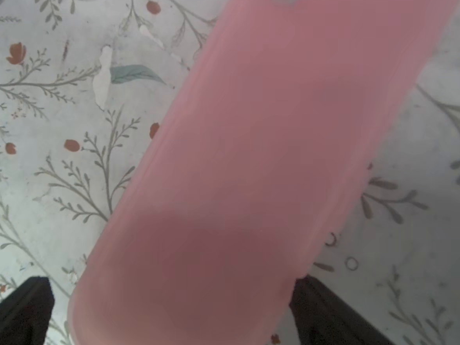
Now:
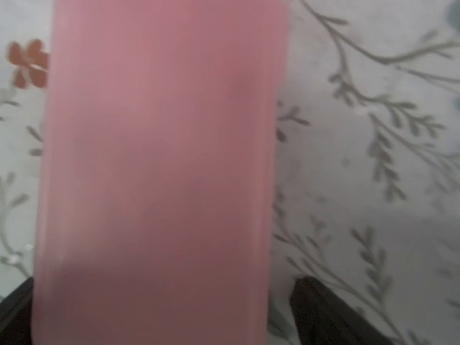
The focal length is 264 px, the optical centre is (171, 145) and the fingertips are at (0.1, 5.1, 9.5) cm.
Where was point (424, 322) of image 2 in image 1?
out of view
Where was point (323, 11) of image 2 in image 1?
[443, 99]
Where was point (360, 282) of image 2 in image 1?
out of view
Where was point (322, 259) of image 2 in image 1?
[443, 344]
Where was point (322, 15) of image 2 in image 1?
[442, 103]
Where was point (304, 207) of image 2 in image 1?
[423, 289]
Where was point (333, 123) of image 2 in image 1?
[457, 209]
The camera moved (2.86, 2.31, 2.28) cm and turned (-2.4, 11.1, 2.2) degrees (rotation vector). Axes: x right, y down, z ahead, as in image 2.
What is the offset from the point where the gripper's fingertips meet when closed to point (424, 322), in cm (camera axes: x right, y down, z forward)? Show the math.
In image 1: out of view, so can't triangulate
Depth by eye ≈ 10.0 cm
Right of the camera ≈ 9.6 cm
Down from the camera ≈ 6.3 cm
Offset = (right, down, depth) − fingertips = (9.6, 6.3, 10.0) − (0.1, 5.1, 9.5) = (9.5, 1.2, 0.5) cm
Is that point where the fingertips would close? no
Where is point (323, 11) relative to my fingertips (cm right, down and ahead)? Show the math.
In image 1: (443, 99)
Lens distortion: small
Corrected for the turn = (443, 99) rotated by (2.4, -11.1, -2.2) degrees = (354, 87)
Parallax in y = 87 − 11 = 76 px
Pixels from centre = 87 − 145 = -58 px
Depth = (focal length × move down − pixels from centre × move ahead) / parallax = (264 × 2.31 − (-58) × 2.28) / 76 = (609.84 − (-132.24)) / 76 = 742.08 / 76 = 9.8 cm
Right of the camera ≈ 5.6 cm
Down from the camera ≈ -4.6 cm
Offset = (right, down, depth) − fingertips = (5.6, -4.6, 9.8) − (0.1, 5.1, 9.5) = (5.5, -9.7, 0.3) cm
Is that point where the fingertips would close? no
